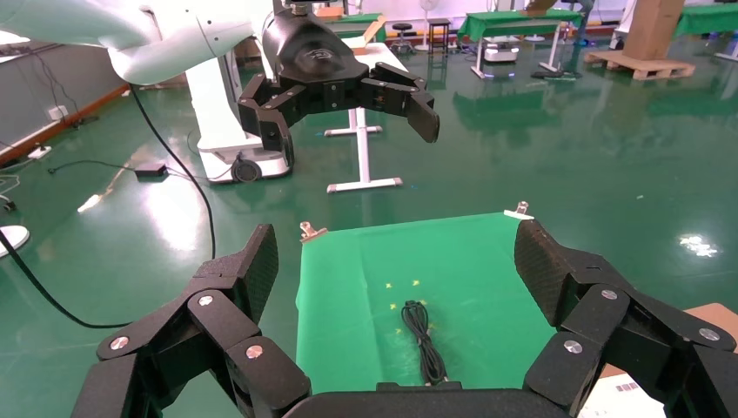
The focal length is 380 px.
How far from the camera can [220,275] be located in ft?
0.37

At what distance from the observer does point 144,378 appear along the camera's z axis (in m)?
0.08

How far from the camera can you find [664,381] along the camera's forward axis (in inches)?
3.60

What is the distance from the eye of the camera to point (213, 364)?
0.10m

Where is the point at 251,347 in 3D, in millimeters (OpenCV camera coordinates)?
(-27, 30, 83)

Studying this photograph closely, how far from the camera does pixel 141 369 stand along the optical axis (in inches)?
3.29

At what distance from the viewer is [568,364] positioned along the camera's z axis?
0.247 feet

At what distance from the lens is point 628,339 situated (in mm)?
94

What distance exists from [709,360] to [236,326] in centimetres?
10.4

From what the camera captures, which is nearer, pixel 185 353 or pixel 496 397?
pixel 496 397

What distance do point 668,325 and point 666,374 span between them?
1.2cm

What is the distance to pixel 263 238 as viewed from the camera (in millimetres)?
134

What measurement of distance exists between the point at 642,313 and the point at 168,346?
4.69 inches

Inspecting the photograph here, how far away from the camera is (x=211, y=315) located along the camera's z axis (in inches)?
3.73

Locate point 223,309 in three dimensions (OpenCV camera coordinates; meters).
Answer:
(-0.038, 0.025, 0.097)

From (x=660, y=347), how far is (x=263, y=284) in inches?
4.47

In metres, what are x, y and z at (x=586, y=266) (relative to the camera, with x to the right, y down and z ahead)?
(0.065, 0.016, 0.114)

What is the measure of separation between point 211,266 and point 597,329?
0.349 feet
